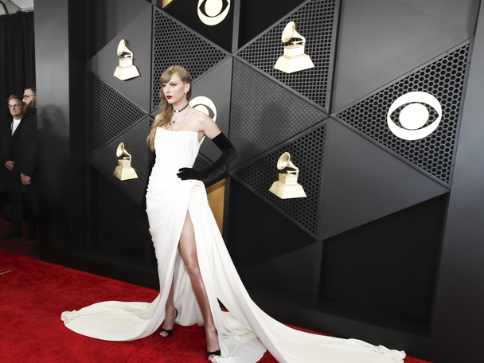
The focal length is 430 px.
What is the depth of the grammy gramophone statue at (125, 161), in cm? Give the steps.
Edge pixels: (119, 143), (131, 179)
Real size ≈ 33.3 cm
Size in the image = √((131 − 119)² + (179 − 143)²) = 38 px
Depth = focal length × real size ÷ size in the image = 430 × 33.3 ÷ 38 = 376.8 cm
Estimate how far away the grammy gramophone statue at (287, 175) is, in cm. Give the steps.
Edge pixels: (286, 151), (286, 199)
Real size ≈ 34.4 cm
Size in the image = 199 − 151 = 48 px
Depth = focal length × real size ÷ size in the image = 430 × 34.4 ÷ 48 = 308.2 cm
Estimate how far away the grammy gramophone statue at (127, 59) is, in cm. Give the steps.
Edge pixels: (121, 39), (134, 78)
Real size ≈ 37.0 cm
Size in the image = √((134 − 121)² + (78 − 39)²) = 41 px
Depth = focal length × real size ÷ size in the image = 430 × 37.0 ÷ 41 = 388.0 cm
